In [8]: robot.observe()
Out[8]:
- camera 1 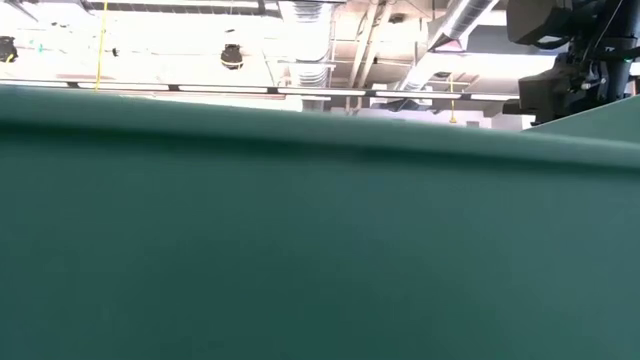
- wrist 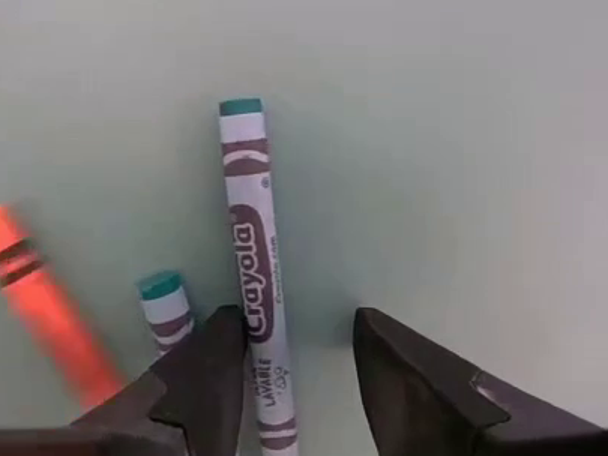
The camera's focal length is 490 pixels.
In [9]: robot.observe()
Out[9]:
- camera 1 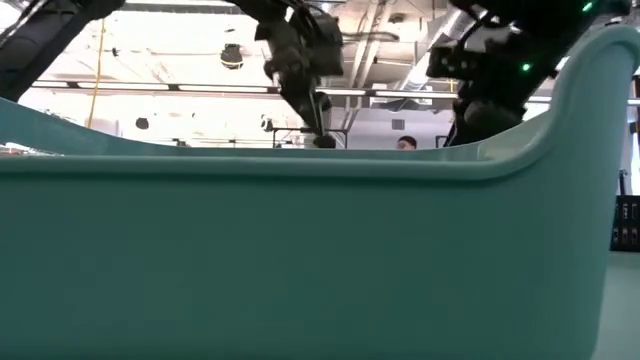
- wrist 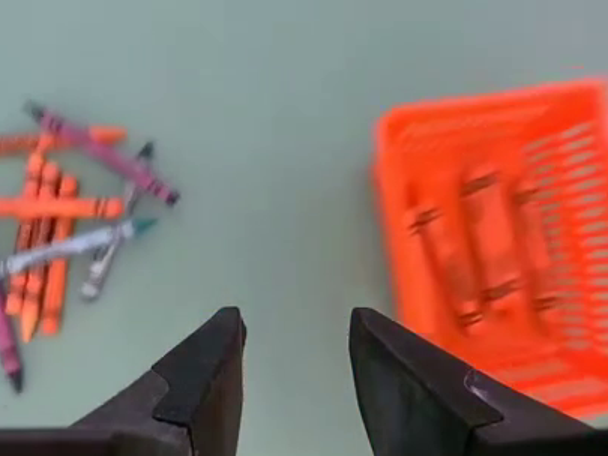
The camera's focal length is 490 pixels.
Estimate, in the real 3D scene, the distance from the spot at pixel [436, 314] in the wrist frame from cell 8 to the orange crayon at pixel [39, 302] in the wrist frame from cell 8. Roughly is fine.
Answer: 88 millimetres
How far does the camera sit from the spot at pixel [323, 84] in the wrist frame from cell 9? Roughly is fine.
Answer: 281 millimetres
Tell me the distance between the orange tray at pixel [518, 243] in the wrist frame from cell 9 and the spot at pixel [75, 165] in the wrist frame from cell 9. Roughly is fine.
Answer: 248 millimetres
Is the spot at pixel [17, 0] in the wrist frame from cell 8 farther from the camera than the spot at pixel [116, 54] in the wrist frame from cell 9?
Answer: no
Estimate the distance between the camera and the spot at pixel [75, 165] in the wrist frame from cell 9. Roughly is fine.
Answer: 257 millimetres
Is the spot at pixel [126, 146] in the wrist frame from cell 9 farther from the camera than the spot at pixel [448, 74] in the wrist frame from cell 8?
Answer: yes
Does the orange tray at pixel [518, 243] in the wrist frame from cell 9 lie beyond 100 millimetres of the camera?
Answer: yes
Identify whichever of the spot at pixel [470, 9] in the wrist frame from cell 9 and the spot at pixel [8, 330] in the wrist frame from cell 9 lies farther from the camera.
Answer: the spot at pixel [470, 9] in the wrist frame from cell 9
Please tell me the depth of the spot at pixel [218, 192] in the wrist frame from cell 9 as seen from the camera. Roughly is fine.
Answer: 268 millimetres
